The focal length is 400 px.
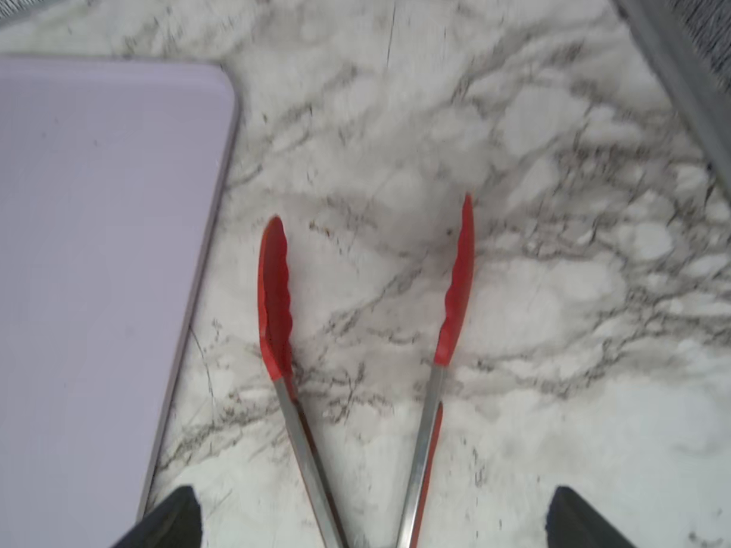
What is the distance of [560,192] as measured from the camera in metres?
0.244

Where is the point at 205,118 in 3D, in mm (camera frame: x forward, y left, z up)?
(301, 117, 107)

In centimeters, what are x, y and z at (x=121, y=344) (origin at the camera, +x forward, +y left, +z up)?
(27.0, 16.3, -4.4)

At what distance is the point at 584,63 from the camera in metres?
0.260

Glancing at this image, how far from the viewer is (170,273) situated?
27.7cm

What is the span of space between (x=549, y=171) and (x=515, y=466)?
0.544 ft

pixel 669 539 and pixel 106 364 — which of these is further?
pixel 106 364

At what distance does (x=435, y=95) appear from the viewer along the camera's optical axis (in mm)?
275

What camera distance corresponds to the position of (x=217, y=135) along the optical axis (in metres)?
0.296

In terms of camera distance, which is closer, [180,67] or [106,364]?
[106,364]

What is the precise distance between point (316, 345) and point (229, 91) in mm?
187

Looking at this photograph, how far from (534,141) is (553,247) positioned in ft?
0.219

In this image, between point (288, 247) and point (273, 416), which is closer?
point (273, 416)

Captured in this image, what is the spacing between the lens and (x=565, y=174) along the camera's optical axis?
24.6cm

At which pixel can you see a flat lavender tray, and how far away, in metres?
(24, 286), 0.294 metres

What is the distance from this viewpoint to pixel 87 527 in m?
0.246

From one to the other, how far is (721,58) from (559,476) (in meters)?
0.295

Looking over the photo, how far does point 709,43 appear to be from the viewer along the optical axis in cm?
28.6
